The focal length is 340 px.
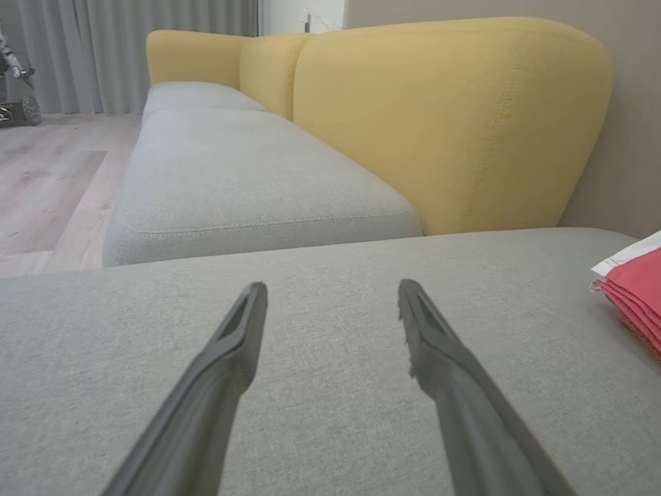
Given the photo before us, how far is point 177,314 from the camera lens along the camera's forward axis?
27.0cm

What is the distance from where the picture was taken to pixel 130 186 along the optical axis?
60.6cm

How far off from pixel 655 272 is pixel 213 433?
0.359 m

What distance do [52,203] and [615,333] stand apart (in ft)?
5.595

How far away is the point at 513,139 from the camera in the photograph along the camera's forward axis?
1.903ft

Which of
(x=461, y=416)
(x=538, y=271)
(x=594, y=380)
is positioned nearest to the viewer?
(x=461, y=416)

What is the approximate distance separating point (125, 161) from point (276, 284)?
1.931 metres

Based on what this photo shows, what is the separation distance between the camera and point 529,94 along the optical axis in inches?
21.70

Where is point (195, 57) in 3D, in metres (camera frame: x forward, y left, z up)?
(2.406, 0.955, 1.354)

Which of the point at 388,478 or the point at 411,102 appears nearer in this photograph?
the point at 388,478

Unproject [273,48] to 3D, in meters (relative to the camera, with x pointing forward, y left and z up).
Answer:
(1.660, 0.276, 0.972)

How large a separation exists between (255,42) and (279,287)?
86.80 inches

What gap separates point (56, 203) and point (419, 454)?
1.620 meters

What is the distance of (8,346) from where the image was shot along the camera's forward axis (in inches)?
8.95

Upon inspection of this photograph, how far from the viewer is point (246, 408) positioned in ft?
0.647

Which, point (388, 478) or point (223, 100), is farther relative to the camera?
point (223, 100)

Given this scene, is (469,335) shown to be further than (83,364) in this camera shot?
Yes

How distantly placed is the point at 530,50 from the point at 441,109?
0.552 feet

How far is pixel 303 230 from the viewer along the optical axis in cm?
56.1

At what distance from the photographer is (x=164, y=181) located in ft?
1.953

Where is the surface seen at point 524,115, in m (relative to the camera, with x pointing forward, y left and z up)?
(0.564, -0.325, 0.222)

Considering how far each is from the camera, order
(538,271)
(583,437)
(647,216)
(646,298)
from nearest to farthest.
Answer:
(583,437)
(646,298)
(538,271)
(647,216)

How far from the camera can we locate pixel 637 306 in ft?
0.879
